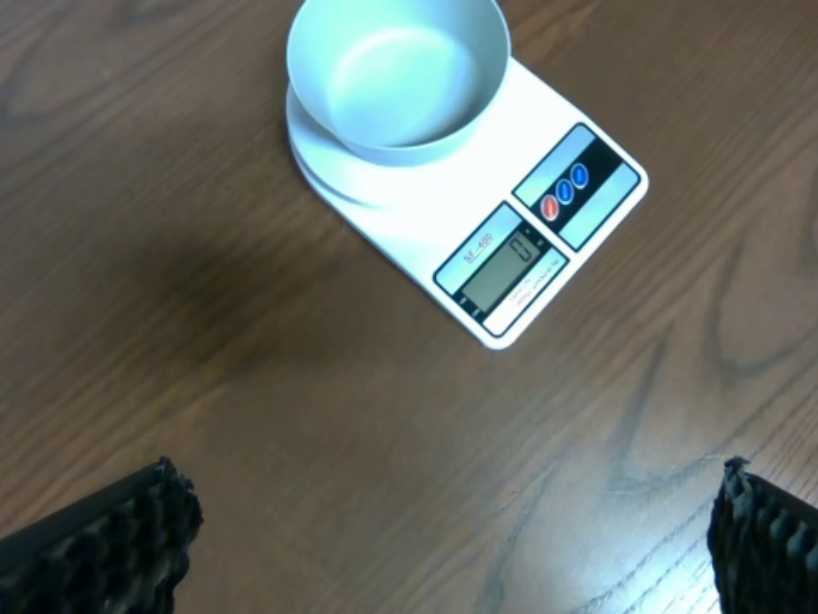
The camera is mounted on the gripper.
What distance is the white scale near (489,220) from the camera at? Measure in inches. Roughly 13.4 in from the viewpoint.
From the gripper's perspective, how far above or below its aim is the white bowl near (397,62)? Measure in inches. 2.3 in up.
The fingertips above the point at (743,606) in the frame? Yes.
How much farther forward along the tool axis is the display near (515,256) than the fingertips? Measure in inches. The display near (515,256) is 9.8 in ahead.
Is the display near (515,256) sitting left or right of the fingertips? It's right for the display near (515,256).
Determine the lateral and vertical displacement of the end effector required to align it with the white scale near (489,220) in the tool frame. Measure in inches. You'd move 0.8 in right and 1.2 in down.
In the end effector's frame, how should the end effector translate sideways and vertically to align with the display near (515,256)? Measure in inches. Go 1.4 in right and 2.0 in down.
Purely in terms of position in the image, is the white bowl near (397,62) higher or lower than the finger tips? The white bowl near (397,62) is higher in the image.
